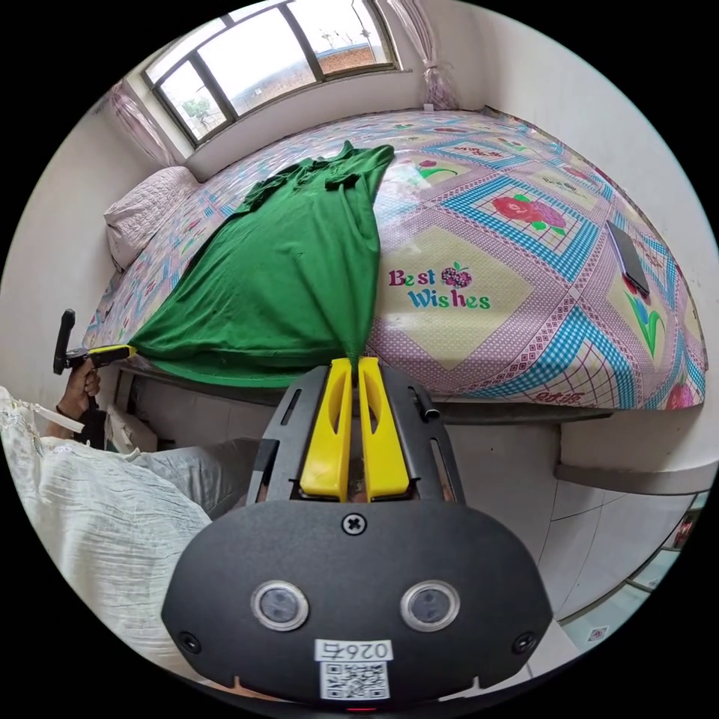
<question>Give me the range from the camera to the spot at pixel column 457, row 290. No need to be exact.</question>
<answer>The spot at pixel column 457, row 290 sits about 28 cm away.</answer>
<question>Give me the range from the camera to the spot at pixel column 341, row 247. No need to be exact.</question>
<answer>The spot at pixel column 341, row 247 sits about 32 cm away.</answer>
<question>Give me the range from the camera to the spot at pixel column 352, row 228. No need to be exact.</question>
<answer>The spot at pixel column 352, row 228 sits about 33 cm away.</answer>
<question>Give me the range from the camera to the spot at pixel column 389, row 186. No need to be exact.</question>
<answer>The spot at pixel column 389, row 186 sits about 40 cm away.</answer>
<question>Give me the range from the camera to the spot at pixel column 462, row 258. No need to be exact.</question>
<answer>The spot at pixel column 462, row 258 sits about 28 cm away.</answer>
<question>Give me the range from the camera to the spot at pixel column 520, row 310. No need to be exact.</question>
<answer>The spot at pixel column 520, row 310 sits about 25 cm away.</answer>
